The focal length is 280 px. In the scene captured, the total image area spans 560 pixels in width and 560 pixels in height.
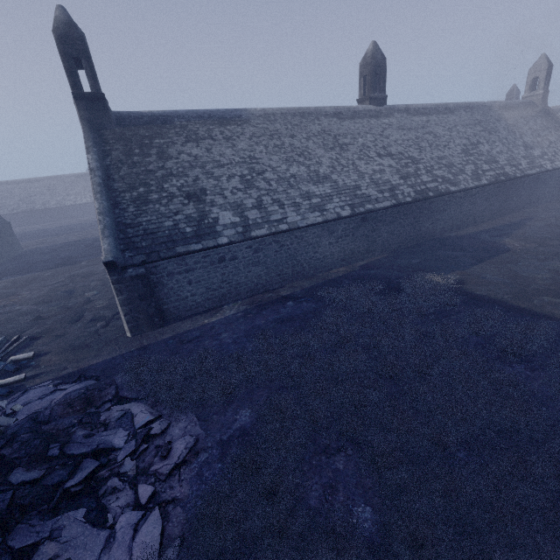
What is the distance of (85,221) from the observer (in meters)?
52.5

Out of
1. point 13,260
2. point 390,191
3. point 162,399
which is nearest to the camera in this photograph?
point 162,399

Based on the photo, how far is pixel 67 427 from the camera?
6836 millimetres

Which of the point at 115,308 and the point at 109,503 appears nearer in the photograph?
the point at 109,503

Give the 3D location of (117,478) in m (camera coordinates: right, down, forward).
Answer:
(-3.33, 4.07, 5.75)

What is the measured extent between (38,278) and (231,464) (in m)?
23.0

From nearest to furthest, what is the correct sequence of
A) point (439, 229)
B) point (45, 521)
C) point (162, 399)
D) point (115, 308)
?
point (45, 521), point (162, 399), point (115, 308), point (439, 229)

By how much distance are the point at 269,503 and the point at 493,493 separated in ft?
12.5

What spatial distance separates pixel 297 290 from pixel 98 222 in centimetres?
889

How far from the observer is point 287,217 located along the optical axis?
13.8 metres

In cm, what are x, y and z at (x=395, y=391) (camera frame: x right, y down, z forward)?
(300, 289, 725)

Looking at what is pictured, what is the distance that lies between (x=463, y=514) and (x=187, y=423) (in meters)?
5.80

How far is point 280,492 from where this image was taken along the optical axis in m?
5.04

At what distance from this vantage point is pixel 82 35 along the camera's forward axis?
12445 mm

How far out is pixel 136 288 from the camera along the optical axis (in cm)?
1083

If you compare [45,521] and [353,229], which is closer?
[45,521]

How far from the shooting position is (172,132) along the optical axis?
1462cm

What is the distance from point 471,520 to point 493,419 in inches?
92.5

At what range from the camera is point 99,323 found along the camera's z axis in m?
12.8

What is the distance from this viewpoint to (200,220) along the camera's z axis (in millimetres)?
12438

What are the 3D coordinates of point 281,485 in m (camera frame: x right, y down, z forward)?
(0.02, 3.69, 5.04)

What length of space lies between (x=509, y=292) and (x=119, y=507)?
14.1 meters

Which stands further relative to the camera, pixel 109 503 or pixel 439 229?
pixel 439 229
